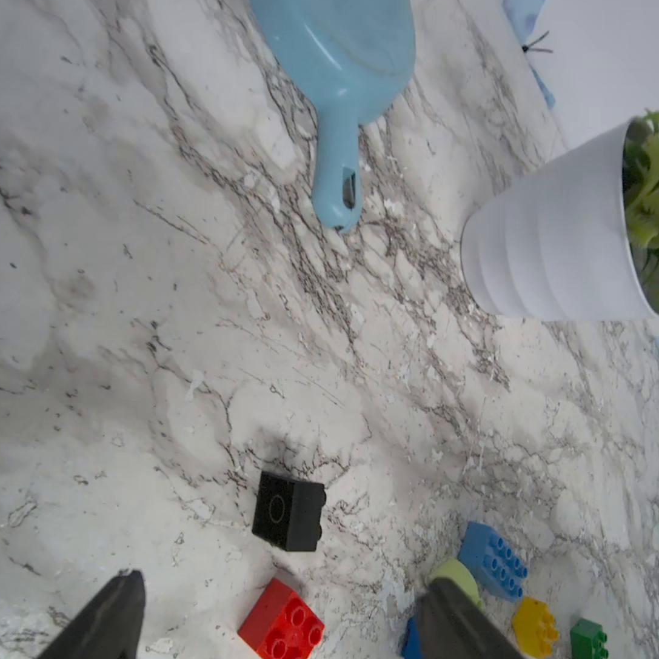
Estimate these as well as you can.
Input: To help someone find the blue brick at [488, 558], should I tell them to look left of the small green brick at [589, 653] in the image?
A. yes
B. no
Output: A. yes
Input: If you subtract the horizontal image position of the small green brick at [589, 653] from that of the blue brick at [488, 558], measured from the left edge, is the result positive?
A. yes
B. no
Output: B. no
